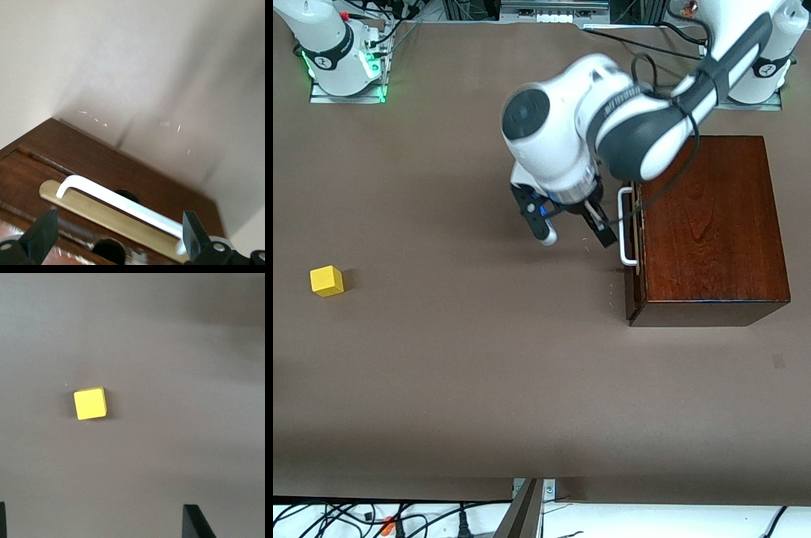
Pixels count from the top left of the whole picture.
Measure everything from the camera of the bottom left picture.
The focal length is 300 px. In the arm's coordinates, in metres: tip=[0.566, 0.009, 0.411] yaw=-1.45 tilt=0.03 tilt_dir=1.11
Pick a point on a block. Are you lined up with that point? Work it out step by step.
Block: at (89, 404)
Where the gripper would land: (114, 412)
Error right in the image ≈ -0.043 m
Error up in the image ≈ 0.022 m
Image right, in the arm's axes = (cos(yaw), sin(yaw)) = (cos(-1.45), sin(-1.45)) = (0.121, -0.993)
Image up, in the arm's axes = (-sin(yaw), cos(yaw)) = (0.993, 0.121)
Move = error right * image right + error up * image up = -0.043 * (0.121, -0.993) + 0.022 * (0.993, 0.121) = (0.017, 0.045) m
Target = tip + move = (0.566, 0.009) + (0.017, 0.045) = (0.583, 0.054) m
Distance to move = sqrt(0.017^2 + 0.045^2) = 0.048 m
Lined up (within 0.02 m)? 0.048 >= 0.02, so no
